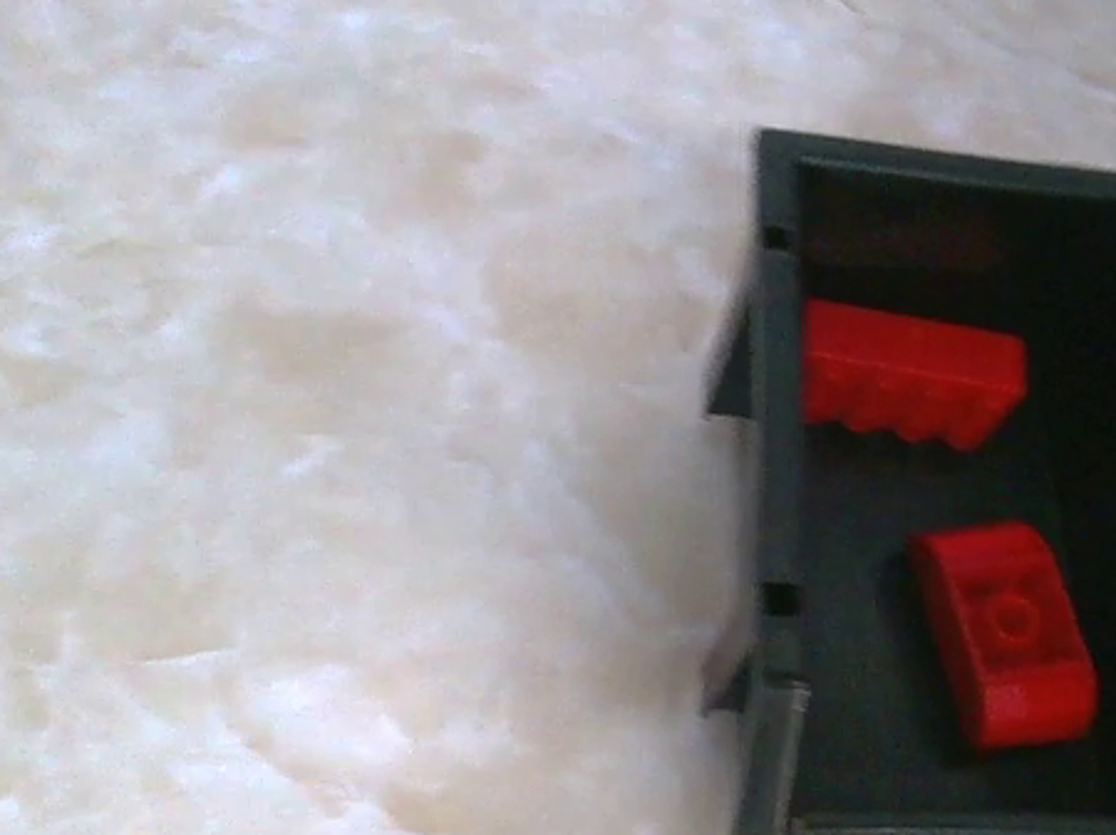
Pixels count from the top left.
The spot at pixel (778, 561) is 78 mm above the table.
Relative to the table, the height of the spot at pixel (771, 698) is 74 mm.
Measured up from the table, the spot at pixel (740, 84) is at 0 mm.
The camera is 255 mm above the table.
